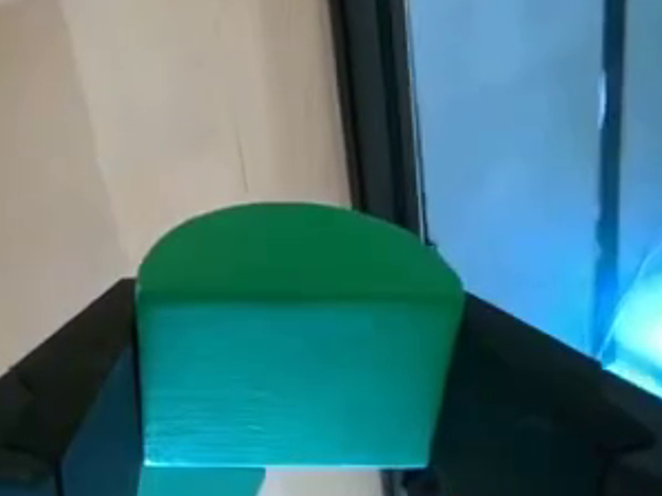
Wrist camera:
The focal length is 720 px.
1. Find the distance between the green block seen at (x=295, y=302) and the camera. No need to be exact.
Around 9 centimeters
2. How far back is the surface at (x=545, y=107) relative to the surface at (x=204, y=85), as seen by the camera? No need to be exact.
Around 139 centimeters
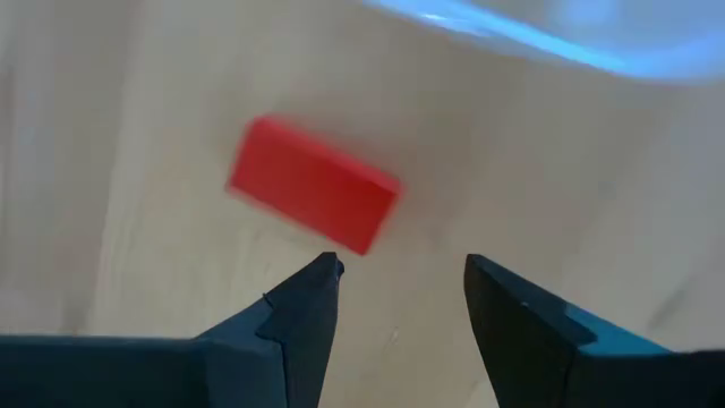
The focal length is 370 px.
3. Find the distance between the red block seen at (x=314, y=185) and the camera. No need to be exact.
Around 14 centimeters
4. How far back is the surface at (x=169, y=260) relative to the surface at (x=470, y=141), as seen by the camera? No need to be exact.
Around 3 centimeters
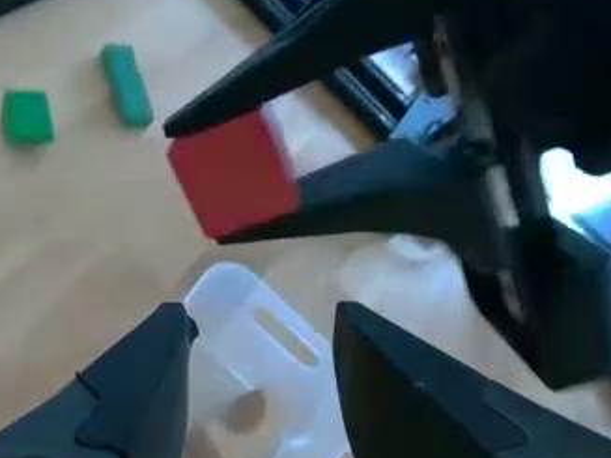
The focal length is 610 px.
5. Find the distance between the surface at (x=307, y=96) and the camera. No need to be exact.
Around 64 centimeters
